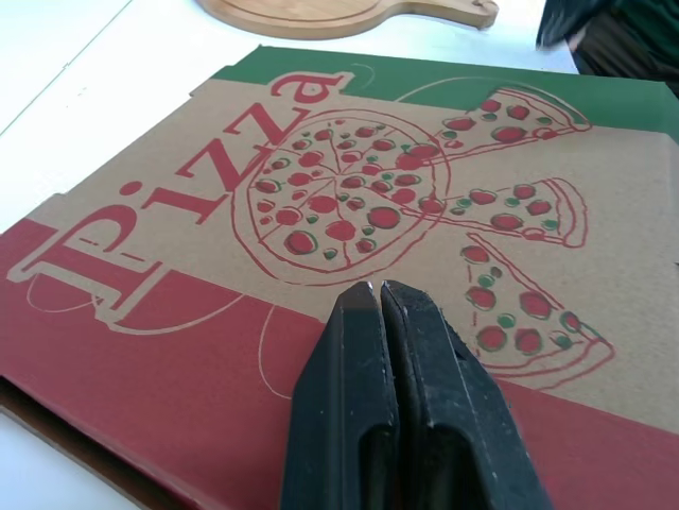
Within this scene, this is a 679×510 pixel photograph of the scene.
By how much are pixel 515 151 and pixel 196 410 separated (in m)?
0.133

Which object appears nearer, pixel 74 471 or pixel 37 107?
pixel 74 471

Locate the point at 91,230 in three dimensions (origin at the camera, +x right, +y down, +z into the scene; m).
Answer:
(-0.088, -0.010, 0.147)

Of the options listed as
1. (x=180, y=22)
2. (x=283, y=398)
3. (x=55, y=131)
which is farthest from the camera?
(x=180, y=22)

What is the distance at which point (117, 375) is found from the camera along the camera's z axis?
10.3 cm

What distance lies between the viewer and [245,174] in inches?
6.39

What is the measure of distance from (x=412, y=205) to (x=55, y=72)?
0.839 ft

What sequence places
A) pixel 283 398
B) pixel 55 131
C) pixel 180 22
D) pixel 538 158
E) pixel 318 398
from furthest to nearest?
pixel 180 22
pixel 55 131
pixel 538 158
pixel 283 398
pixel 318 398

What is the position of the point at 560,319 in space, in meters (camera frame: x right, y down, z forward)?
(0.053, 0.015, 0.101)

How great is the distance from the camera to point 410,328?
0.246 ft

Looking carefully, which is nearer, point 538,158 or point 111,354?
point 111,354

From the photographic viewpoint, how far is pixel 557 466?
0.078 metres

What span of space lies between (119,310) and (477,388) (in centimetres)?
10.0

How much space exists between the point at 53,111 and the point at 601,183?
280mm

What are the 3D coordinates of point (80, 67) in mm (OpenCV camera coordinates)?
(-169, -123, 270)

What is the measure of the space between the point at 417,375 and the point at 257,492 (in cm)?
4.2

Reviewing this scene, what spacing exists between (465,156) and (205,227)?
0.096m

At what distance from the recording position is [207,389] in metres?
0.098

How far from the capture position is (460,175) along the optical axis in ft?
0.478

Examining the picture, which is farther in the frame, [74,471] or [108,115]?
[108,115]

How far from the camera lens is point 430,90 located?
7.58 inches

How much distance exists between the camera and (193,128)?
0.193 m

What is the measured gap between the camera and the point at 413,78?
0.203 metres
